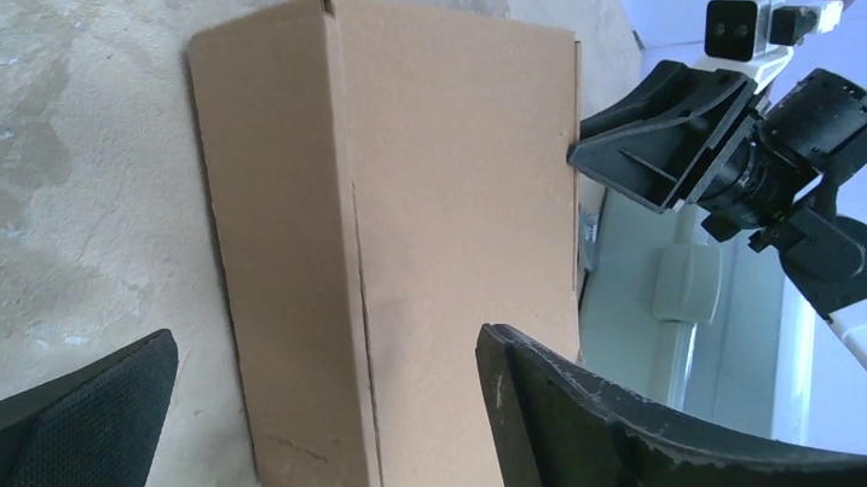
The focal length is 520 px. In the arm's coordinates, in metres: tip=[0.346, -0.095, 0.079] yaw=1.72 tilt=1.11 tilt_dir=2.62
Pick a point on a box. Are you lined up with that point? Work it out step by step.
Box: at (387, 110)
Spot straight below the gripper: (191, 306)
Gap right in the picture ≈ 0.029 m
Gap up in the picture ≈ 0.067 m
Picture right, in the arm's axes = (cos(yaw), sin(yaw)) = (cos(1.72), sin(1.72)) = (-0.149, 0.989)
Picture up, in the arm's axes = (-sin(yaw), cos(yaw)) = (-0.989, -0.149)
Move = gap right * picture right + gap up * picture up = 0.029 * (-0.149, 0.989) + 0.067 * (-0.989, -0.149) = (-0.071, 0.019) m
New position = tip + move = (0.346, -0.095) + (-0.071, 0.019) = (0.275, -0.076) m
Distance to move = sqrt((-0.071)^2 + 0.019^2) = 0.073 m
Lined up (within 0.02 m)? 0.073 >= 0.02, so no
